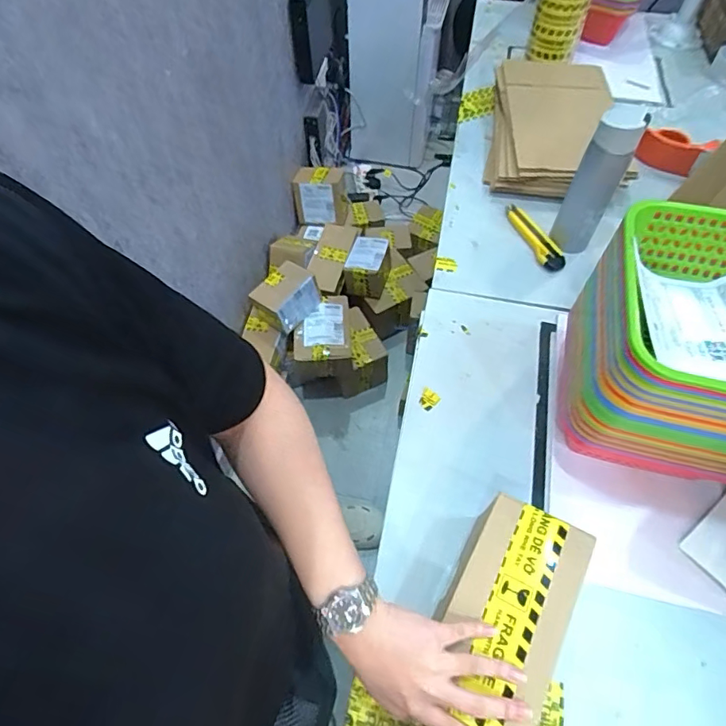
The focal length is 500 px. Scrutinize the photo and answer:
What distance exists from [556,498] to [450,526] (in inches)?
5.76

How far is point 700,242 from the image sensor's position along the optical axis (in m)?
0.546

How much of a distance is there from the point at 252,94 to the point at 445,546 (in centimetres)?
110.0

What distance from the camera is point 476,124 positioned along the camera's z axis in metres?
1.023

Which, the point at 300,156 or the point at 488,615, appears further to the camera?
the point at 300,156

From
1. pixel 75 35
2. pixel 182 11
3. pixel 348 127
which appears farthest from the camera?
pixel 348 127

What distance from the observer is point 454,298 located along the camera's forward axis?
2.594 ft

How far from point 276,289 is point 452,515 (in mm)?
892

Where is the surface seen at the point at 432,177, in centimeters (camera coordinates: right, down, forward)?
(29.1, -77.6, 209.4)

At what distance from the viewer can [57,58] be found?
59.8cm

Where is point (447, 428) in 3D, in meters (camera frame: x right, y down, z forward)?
(0.114, 0.089, 0.678)

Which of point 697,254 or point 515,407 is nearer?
point 697,254

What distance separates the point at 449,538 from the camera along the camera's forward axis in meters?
0.594

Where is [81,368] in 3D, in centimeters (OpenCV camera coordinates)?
(-11.6, 0.2, 20.7)

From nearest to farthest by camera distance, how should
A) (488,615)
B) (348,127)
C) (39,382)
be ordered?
(39,382) < (488,615) < (348,127)

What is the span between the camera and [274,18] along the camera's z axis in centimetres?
124.5

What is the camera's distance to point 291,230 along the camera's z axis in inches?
67.13

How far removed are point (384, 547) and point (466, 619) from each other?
15.8 cm

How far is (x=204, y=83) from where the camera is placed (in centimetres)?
95.3

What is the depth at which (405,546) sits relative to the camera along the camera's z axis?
1.963ft

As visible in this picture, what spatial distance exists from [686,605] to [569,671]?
157 mm

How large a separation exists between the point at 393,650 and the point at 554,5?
1171 mm

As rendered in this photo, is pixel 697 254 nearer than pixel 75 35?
Yes
